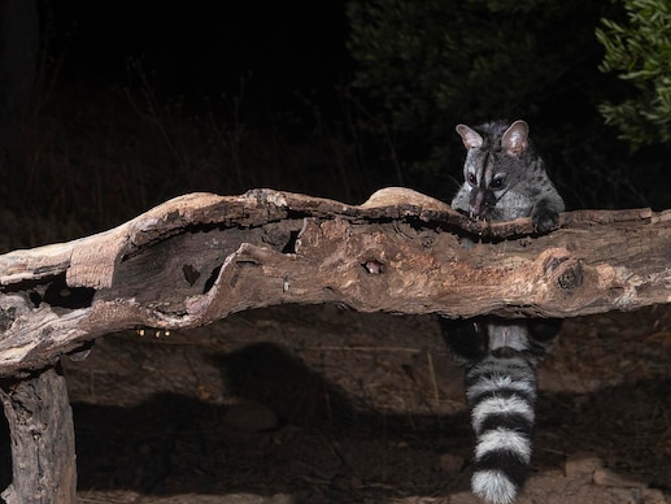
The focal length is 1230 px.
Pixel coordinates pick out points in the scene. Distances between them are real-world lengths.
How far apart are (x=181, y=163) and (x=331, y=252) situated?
5568 millimetres

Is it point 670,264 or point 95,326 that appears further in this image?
point 670,264

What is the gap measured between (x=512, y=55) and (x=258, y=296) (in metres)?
5.24

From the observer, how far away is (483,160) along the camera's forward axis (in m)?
5.73

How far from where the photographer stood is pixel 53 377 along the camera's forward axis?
3.83m

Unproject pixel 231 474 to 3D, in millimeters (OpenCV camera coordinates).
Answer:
(-481, 1032, 5691)

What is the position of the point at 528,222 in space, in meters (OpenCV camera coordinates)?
(0.66, -0.10, 4.17)

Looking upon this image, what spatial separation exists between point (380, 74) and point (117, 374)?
3.48m

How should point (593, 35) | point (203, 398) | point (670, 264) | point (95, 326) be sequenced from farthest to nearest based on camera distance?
1. point (593, 35)
2. point (203, 398)
3. point (670, 264)
4. point (95, 326)

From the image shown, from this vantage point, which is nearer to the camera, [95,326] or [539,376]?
[95,326]

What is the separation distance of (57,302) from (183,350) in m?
3.19

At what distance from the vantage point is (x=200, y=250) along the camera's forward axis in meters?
3.75

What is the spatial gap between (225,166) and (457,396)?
3909mm

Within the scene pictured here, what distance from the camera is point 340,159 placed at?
33.1ft

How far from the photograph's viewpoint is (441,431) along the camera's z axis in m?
6.35

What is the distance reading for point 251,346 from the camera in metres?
7.12

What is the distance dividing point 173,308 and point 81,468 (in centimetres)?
219

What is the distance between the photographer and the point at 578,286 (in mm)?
4084

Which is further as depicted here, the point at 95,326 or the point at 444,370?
the point at 444,370

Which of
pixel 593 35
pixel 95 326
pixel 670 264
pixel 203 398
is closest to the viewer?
pixel 95 326

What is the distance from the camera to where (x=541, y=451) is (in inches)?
237

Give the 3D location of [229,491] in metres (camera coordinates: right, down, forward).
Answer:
(-0.48, 1.07, 5.50)

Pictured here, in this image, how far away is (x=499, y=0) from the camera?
8041 millimetres
